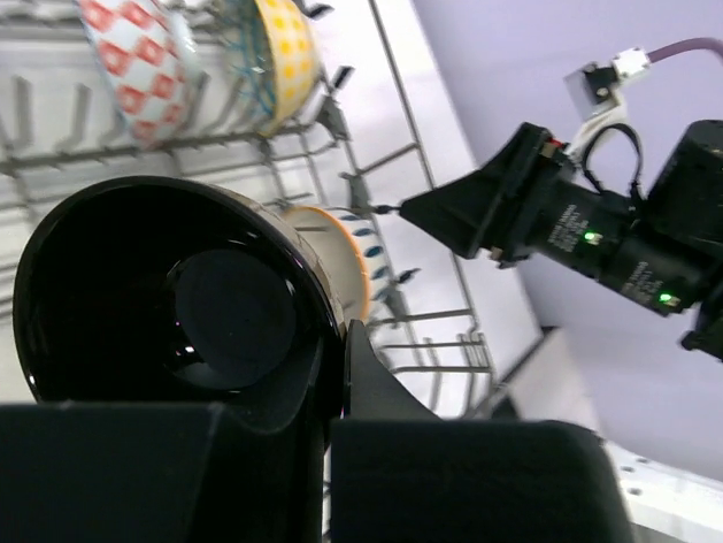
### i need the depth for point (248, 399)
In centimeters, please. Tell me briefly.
Point (248, 399) has a depth from the camera of 8.1 cm.

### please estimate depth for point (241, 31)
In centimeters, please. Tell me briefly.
The distance from the camera to point (241, 31) is 36.8 cm.

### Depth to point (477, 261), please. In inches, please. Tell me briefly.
Point (477, 261) is at a depth of 25.9 in.

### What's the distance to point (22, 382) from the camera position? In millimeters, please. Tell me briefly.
Measured from the camera, point (22, 382) is 305 mm away.

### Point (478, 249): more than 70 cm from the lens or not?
No.

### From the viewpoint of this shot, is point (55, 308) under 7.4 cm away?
No.

